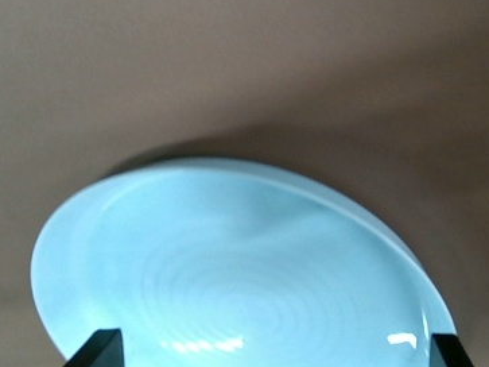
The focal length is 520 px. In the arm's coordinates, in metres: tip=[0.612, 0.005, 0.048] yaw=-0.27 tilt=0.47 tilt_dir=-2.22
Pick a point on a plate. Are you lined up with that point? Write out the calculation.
Plate: pixel (239, 304)
Spot straight below the gripper: (310, 240)
Gap right in the picture ≈ -0.034 m
Gap up in the picture ≈ -0.044 m
Picture right, in the arm's axes = (cos(yaw), sin(yaw)) = (cos(-0.27), sin(-0.27)) = (0.964, -0.267)
Picture up, in the arm's axes = (-sin(yaw), cos(yaw)) = (0.267, 0.964)
Move = gap right × picture right + gap up × picture up = -0.034 × (0.964, -0.267) + (-0.044) × (0.267, 0.964) = (-0.045, -0.033) m
Target = tip + move = (0.612, 0.005) + (-0.045, -0.033) = (0.567, -0.028) m
Distance to move = √((-0.045)² + (-0.033)²) = 0.056 m
Lined up (within 0.02 m)? 0.056 ≥ 0.02, so no
